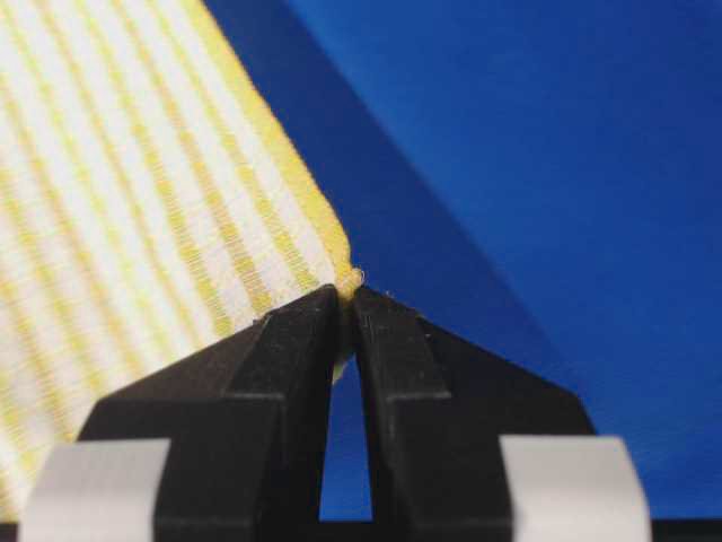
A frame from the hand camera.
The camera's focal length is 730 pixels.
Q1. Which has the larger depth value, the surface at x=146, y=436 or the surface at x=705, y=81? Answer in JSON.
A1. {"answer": "surface at x=705, y=81"}

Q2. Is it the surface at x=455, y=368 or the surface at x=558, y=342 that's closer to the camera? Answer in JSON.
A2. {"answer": "surface at x=455, y=368"}

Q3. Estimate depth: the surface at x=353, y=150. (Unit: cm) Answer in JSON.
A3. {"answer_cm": 25.0}

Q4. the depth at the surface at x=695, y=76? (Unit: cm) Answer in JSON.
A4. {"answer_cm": 26.3}

